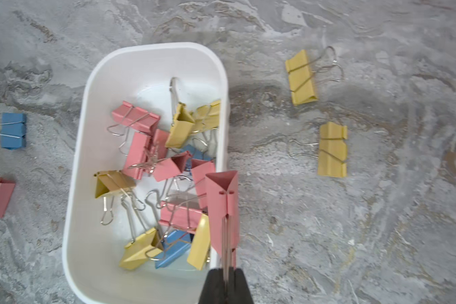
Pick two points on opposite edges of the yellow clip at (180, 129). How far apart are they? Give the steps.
Actual size ≈ 4.5 cm
Edge pixels: (175, 148), (186, 111)
Apparent size = √((186 - 175)² + (148 - 111)²) = 39 px
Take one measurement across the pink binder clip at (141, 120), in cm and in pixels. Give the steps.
Actual size ≈ 5.4 cm
Edge pixels: (115, 109), (156, 127)
Apparent size = √((156 - 115)² + (127 - 109)²) = 45 px
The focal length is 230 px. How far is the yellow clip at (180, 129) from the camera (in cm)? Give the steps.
Depth = focal length · actual size / apparent size = 230 · 4.5 / 39 = 26.5 cm
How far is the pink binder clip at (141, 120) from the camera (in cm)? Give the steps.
Depth = focal length · actual size / apparent size = 230 · 5.4 / 45 = 27.6 cm
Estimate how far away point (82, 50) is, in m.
0.35
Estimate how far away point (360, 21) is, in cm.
25.6
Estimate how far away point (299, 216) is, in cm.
24.3
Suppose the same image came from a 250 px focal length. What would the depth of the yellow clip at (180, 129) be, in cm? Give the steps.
Depth = focal length · actual size / apparent size = 250 · 4.5 / 39 = 28.8 cm
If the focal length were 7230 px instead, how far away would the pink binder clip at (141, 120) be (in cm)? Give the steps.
Depth = focal length · actual size / apparent size = 7230 · 5.4 / 45 = 867.6 cm
